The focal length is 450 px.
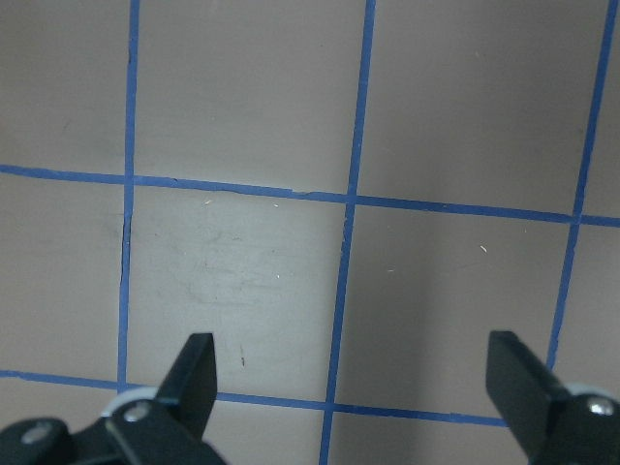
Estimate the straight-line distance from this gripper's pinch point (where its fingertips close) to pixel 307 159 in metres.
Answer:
0.341

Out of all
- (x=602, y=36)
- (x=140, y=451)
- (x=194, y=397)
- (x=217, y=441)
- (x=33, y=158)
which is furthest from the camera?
(x=217, y=441)

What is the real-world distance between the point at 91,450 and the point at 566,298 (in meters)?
0.510

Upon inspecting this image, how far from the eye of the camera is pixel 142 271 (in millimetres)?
501

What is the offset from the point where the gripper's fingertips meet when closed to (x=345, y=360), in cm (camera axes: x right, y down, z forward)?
(1.9, 10.7, 35.0)

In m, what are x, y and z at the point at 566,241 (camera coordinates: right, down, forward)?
(0.266, 0.011, 0.484)

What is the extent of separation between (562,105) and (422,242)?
7.87 inches

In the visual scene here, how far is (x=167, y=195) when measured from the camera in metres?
0.488

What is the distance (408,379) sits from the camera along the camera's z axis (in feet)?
1.674

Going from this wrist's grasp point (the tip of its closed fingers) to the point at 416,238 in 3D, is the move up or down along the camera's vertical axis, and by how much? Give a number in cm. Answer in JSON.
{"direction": "up", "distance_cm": 3.0}

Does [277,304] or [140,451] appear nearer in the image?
[140,451]

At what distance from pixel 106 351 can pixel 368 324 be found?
299mm

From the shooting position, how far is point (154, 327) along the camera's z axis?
0.509m

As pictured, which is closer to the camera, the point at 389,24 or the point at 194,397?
the point at 194,397

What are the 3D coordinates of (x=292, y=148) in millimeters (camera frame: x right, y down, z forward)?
(-27, -87, 478)

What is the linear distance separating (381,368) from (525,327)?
0.165 meters

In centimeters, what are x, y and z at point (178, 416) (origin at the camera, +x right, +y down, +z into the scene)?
(-3.4, 4.5, 10.9)

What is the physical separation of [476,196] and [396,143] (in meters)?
0.101

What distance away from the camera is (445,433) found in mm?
518

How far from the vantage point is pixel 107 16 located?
0.464m

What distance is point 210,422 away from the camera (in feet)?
1.718

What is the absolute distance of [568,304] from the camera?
49.4cm

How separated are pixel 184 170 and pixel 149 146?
0.144 ft

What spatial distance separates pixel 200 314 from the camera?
50.6cm

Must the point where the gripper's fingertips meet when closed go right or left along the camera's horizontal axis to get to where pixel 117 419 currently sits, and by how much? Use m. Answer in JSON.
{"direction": "left", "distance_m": 0.054}

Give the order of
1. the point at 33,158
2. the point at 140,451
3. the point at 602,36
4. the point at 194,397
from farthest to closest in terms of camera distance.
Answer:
the point at 33,158 → the point at 602,36 → the point at 194,397 → the point at 140,451
